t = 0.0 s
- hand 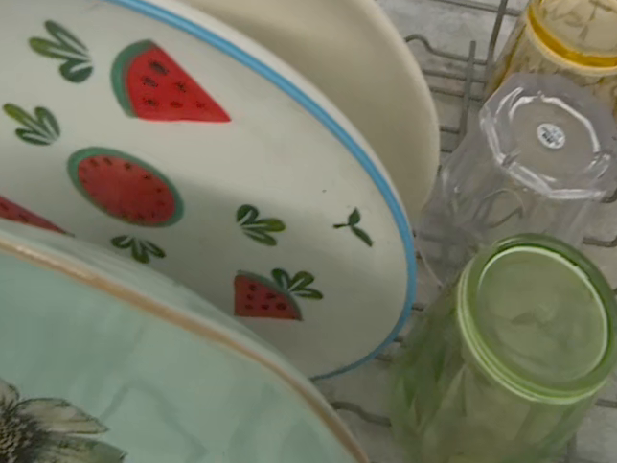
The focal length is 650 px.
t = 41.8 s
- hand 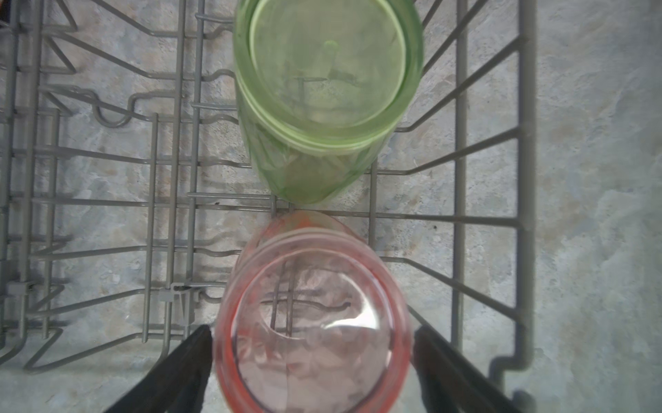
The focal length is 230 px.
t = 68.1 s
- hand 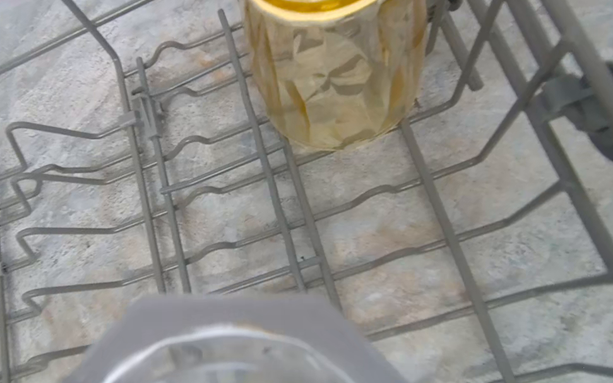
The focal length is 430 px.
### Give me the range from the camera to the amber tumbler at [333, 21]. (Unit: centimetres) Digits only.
14.3

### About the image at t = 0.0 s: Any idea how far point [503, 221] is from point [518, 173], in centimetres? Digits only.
2.5

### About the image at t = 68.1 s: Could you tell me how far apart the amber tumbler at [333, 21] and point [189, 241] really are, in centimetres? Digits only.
13.2

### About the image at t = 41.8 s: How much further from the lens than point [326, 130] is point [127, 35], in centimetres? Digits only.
9.6

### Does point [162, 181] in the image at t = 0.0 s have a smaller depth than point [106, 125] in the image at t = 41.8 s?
no

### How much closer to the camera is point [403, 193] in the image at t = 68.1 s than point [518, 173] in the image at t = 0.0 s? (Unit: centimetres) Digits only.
4.1

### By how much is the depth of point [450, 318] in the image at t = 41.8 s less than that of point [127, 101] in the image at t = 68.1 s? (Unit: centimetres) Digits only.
7.2

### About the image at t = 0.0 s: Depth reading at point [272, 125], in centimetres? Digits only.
19.2

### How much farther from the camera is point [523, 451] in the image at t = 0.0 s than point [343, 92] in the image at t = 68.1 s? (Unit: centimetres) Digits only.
6.6

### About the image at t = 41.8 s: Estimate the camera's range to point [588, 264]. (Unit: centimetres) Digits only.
17.5

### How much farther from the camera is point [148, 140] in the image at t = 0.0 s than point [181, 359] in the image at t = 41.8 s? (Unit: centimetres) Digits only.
14.5

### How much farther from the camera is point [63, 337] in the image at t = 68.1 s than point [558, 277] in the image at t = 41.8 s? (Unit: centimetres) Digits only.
4.1

